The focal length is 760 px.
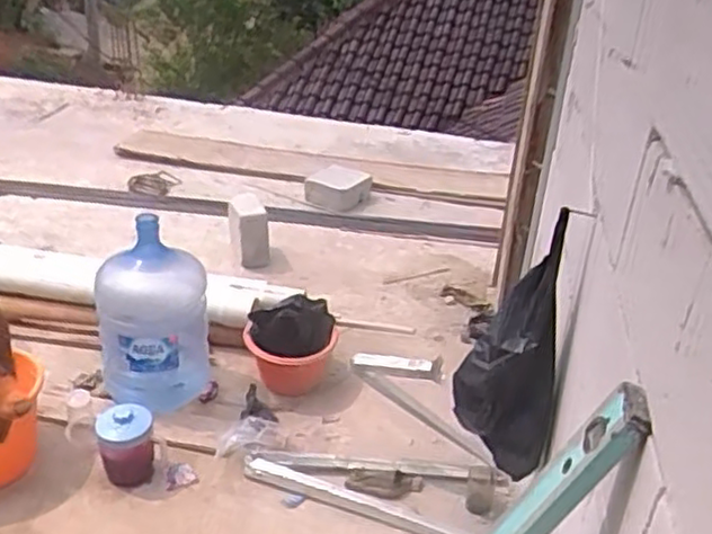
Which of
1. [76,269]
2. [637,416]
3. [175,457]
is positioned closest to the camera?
[637,416]

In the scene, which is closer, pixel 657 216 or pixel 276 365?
pixel 657 216

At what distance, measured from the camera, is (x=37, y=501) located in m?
1.94

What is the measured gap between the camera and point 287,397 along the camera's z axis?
2.22m

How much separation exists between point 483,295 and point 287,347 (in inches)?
33.59

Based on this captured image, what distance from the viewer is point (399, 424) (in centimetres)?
204.6

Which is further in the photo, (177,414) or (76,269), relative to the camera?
(76,269)

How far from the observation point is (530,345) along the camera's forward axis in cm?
126.0

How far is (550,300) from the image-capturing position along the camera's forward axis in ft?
4.01

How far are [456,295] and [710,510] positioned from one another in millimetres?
1903

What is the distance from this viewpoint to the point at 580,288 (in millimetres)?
1285

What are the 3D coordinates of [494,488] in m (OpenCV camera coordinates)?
(0.328, 0.527, 1.807)

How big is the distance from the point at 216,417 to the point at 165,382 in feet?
0.56

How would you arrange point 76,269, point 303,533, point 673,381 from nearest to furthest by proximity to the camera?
point 673,381, point 303,533, point 76,269

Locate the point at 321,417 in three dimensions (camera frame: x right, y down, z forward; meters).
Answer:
(-0.095, 0.416, 2.101)

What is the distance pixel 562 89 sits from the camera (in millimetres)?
2004

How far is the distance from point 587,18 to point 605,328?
840mm

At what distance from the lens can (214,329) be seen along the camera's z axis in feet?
7.88

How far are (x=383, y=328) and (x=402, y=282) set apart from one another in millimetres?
330

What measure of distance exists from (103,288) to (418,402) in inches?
37.09

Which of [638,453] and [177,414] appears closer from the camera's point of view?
[638,453]

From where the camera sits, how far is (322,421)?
2087 millimetres

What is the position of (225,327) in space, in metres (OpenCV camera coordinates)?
(-0.408, 0.189, 2.385)
